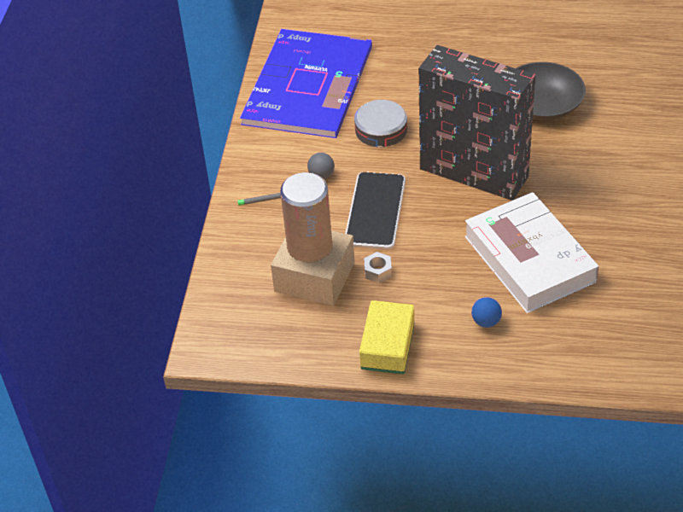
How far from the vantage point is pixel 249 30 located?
3.795 m

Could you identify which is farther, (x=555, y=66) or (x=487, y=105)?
(x=555, y=66)

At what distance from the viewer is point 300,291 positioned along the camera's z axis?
77.49 inches

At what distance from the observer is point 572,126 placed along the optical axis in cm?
219.9

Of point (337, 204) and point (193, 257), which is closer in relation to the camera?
point (337, 204)

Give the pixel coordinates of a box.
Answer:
(315, 275)

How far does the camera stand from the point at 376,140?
2.172 m

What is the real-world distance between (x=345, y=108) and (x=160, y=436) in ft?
2.922

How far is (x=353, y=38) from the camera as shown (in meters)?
2.357

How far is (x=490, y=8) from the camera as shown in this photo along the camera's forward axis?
2419 mm

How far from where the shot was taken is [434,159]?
6.939ft

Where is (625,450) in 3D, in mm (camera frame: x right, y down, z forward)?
(581, 398, 2789)

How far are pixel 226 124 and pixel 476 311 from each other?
1.754 m

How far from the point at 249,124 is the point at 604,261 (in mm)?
629

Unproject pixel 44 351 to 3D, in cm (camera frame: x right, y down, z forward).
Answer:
(-44.5, 14.3, 204.4)

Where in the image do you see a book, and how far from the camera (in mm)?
[307,83], 2283 mm

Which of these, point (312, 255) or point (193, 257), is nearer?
point (312, 255)

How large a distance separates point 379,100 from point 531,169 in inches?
10.82

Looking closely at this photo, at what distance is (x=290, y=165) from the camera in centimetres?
217.3
